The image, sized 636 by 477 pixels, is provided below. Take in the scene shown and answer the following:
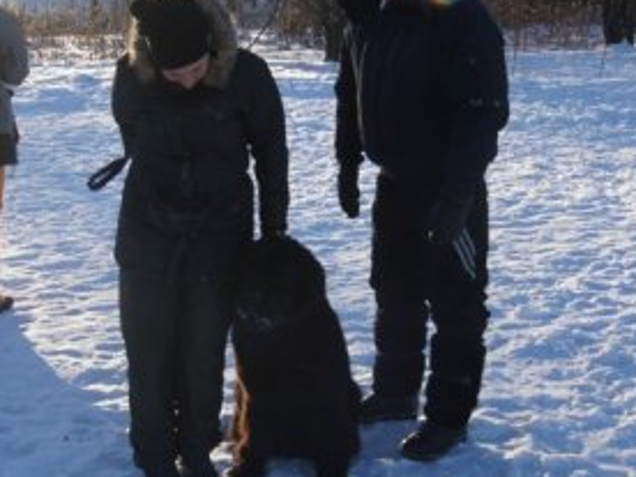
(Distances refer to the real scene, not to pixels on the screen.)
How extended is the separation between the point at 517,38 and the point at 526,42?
1.09 feet

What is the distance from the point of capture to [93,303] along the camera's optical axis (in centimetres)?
562

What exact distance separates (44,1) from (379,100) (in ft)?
87.1

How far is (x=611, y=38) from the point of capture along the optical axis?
21.2 meters

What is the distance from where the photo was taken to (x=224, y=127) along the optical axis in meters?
3.28

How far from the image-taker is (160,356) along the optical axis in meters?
3.45

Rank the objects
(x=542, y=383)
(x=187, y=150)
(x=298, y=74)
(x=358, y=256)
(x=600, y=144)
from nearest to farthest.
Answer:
1. (x=187, y=150)
2. (x=542, y=383)
3. (x=358, y=256)
4. (x=600, y=144)
5. (x=298, y=74)

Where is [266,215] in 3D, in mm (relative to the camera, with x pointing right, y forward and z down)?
(-175, 3421, -78)

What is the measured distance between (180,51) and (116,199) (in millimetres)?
5137

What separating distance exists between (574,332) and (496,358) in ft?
1.72

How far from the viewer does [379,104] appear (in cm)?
358

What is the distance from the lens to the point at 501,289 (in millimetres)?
5787

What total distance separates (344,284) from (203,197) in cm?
268

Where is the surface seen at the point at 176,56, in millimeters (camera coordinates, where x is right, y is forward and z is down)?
(-435, 3097, -558)

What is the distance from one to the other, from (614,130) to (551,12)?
1206 centimetres

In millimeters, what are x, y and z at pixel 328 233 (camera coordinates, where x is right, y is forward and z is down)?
(67, 7006, -33)

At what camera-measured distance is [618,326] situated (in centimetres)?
513

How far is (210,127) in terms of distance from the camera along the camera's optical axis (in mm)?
3258

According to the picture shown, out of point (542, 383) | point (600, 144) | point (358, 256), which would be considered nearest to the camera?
point (542, 383)

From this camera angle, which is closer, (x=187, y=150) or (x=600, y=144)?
(x=187, y=150)

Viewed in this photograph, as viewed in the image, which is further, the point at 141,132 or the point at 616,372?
the point at 616,372

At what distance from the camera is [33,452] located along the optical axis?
383cm

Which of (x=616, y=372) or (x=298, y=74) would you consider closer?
(x=616, y=372)
